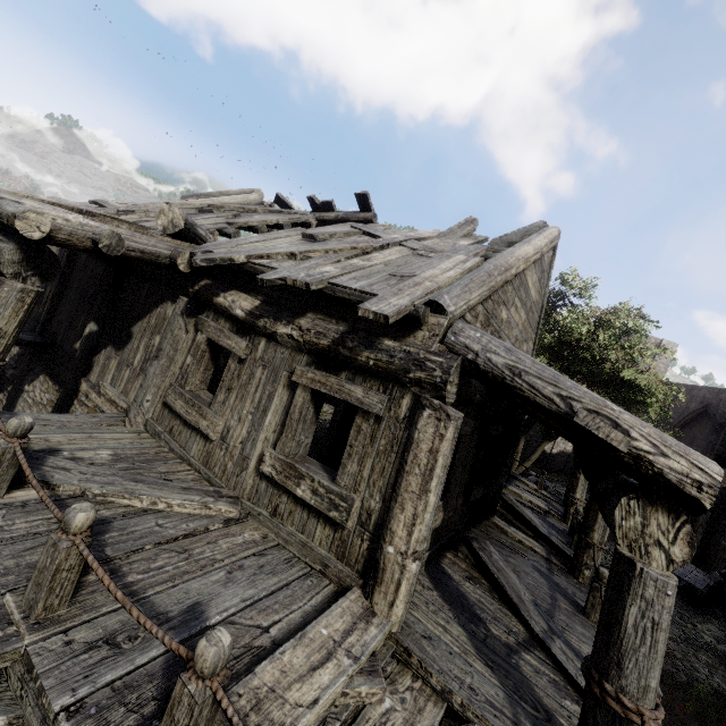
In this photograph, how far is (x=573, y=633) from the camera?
4852 millimetres

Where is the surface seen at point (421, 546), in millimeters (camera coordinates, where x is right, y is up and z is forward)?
(573, -1798, 3562)

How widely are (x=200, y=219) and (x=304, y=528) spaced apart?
6.77 m

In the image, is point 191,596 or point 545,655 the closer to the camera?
point 191,596

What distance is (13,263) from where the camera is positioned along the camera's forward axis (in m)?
4.34

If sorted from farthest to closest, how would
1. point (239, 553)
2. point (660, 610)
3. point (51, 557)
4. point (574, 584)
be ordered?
point (574, 584) → point (239, 553) → point (660, 610) → point (51, 557)

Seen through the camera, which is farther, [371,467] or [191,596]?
[371,467]

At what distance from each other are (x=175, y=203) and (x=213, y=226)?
3.50 metres

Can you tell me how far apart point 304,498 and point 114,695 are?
217 centimetres

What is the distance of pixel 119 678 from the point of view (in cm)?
234

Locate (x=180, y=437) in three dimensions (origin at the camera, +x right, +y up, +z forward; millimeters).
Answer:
(-2788, -1138, 5559)

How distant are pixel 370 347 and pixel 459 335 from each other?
997 millimetres

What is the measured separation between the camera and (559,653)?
4.17 metres

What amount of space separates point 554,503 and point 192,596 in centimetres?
1272

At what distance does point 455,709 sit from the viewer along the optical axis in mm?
3113

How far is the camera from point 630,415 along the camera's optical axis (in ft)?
10.1

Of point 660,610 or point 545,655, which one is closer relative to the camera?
point 660,610

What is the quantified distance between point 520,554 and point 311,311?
5.83 meters

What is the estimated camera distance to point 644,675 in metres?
2.67

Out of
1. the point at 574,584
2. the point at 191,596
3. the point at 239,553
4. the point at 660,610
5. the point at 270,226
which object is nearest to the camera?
the point at 660,610

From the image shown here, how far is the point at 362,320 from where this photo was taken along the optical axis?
438 centimetres

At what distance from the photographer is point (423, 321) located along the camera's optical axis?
3811 millimetres

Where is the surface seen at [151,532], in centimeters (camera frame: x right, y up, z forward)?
(-212, -170, 364)
